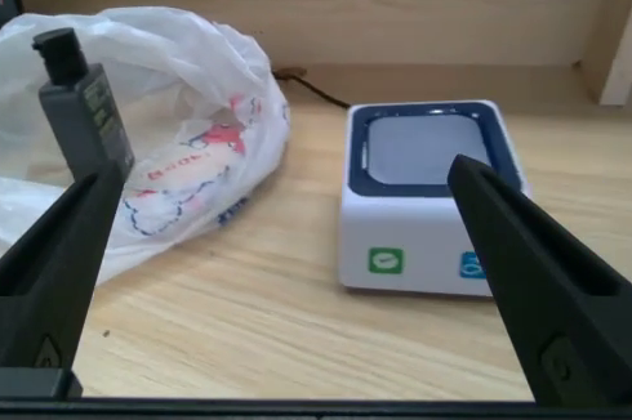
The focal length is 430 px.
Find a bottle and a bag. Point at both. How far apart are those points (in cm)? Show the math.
Bottle: pixel (76, 99), depth ≈ 32.5 cm
Bag: pixel (200, 99), depth ≈ 46.5 cm
Difference across the image ≈ 8.2 cm
Depth difference = 46.5 - 32.5 = 14.0 cm
Straight-line distance = sqrt(difference across the image^2 + depth difference^2) = sqrt(8.2^2 + 14.0^2) = 16.2 cm
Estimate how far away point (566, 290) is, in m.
0.074
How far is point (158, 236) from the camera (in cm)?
28.1
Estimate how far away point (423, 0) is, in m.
0.480
